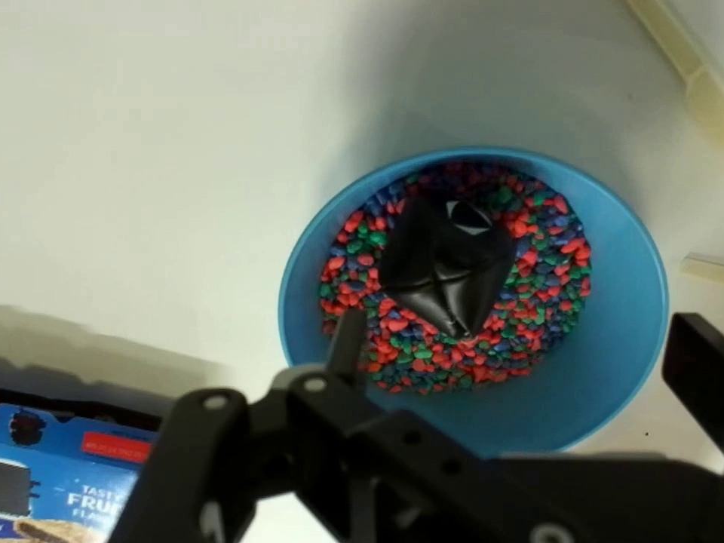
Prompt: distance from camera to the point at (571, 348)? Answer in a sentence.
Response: The camera is 0.292 meters from the point at (571, 348).

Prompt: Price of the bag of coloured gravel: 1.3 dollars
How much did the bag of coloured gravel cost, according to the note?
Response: The bag of coloured gravel cost 1.3 dollars.

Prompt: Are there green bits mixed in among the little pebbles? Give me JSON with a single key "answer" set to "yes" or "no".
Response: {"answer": "yes"}

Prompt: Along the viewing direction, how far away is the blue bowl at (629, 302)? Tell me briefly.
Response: About 0.255 meters.

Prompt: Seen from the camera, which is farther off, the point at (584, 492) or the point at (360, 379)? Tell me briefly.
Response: The point at (360, 379), I'd say.

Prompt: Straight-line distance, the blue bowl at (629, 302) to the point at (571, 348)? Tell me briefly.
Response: ~0.049 meters

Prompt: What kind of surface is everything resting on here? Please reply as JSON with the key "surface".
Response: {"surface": "a plain, whitish flat surface"}

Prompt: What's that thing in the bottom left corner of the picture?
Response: a blue food package

